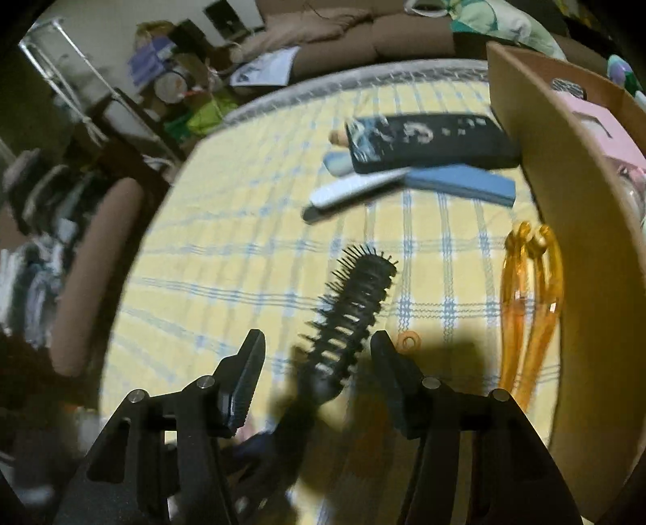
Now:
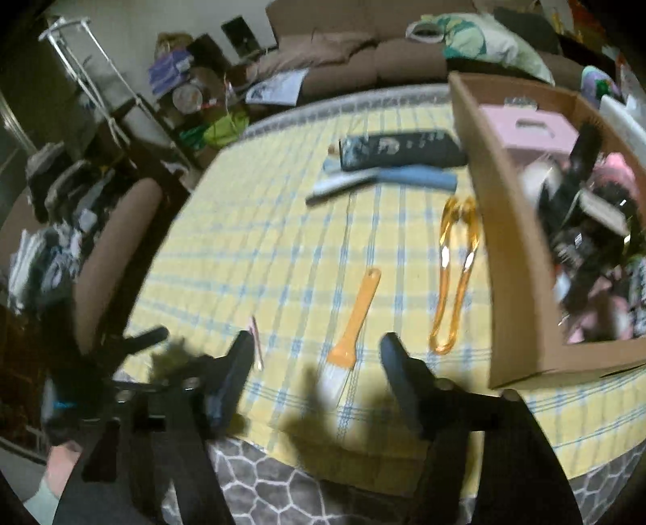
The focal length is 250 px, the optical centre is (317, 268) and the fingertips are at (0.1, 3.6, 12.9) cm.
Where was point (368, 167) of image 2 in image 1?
[392, 164]
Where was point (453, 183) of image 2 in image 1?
[510, 193]
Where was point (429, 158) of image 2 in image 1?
[472, 154]
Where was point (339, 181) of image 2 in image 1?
[351, 184]
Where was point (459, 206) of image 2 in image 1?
[534, 236]
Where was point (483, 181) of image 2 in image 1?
[554, 192]
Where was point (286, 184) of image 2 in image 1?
[274, 188]
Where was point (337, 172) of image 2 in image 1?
[347, 170]
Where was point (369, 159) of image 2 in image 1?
[393, 151]
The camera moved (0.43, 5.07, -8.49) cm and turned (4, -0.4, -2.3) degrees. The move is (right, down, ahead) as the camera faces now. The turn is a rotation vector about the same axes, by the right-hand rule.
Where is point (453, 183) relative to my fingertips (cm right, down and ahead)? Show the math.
In image 1: (510, 193)
Lens distortion: too large to triangulate
Depth by eye ~ 22.7 cm
Right of the camera ~ 14.5 cm
Down from the camera ~ -9.2 cm
Offset = (right, down, depth) - fingertips = (14.5, -9.2, 22.7) - (0.1, 3.6, 12.9) = (14.4, -12.8, 9.8) cm
If I closed now, would that point be between the fingertips? no
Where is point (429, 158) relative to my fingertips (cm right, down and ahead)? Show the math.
In image 1: (472, 154)
Lens distortion: too large to triangulate
Depth by eye ~ 24.6 cm
Right of the camera ~ 12.9 cm
Down from the camera ~ -12.7 cm
Offset = (right, down, depth) - fingertips = (12.9, -12.7, 24.6) - (0.1, 3.6, 12.9) = (12.8, -16.3, 11.7) cm
If I closed now, would that point be between the fingertips? no
